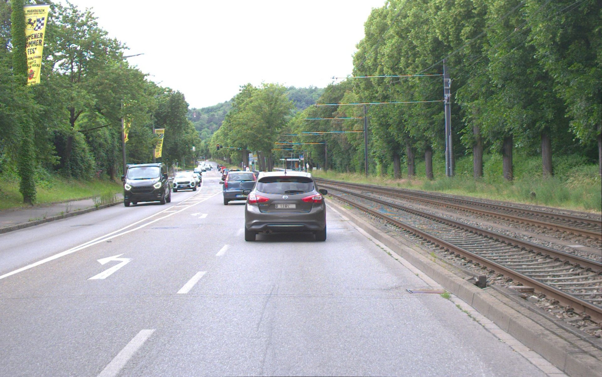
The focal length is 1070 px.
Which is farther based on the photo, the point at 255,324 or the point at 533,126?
the point at 533,126

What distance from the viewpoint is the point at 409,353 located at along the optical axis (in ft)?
29.5

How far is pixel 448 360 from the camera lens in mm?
8641

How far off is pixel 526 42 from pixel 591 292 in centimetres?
3793

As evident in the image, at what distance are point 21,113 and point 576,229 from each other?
73.5ft

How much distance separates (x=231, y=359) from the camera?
28.3 ft

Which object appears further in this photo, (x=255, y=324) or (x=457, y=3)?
(x=457, y=3)

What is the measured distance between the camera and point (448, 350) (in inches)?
360

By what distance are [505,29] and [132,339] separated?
44259 millimetres

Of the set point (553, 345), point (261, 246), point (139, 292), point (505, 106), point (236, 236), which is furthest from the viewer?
point (505, 106)

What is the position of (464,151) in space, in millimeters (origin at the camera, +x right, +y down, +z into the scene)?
(11513, -2258, 74768)

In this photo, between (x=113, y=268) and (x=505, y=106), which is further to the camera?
(x=505, y=106)

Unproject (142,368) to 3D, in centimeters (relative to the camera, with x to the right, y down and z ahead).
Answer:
(-119, 139, 819)

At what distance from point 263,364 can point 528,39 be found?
43.9 meters

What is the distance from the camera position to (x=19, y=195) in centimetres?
4772

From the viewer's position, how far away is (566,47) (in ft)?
137

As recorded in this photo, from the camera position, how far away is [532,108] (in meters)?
50.5

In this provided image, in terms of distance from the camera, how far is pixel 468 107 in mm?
74572

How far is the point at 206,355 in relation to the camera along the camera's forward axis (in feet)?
28.9

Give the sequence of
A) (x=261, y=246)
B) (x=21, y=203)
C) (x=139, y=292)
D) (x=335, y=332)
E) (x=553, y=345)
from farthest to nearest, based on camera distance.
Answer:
(x=21, y=203) → (x=261, y=246) → (x=139, y=292) → (x=335, y=332) → (x=553, y=345)

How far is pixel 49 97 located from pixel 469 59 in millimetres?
27769

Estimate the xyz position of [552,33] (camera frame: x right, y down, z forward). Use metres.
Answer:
(9.89, -5.84, 41.95)

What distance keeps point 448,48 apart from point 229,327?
57.6 meters
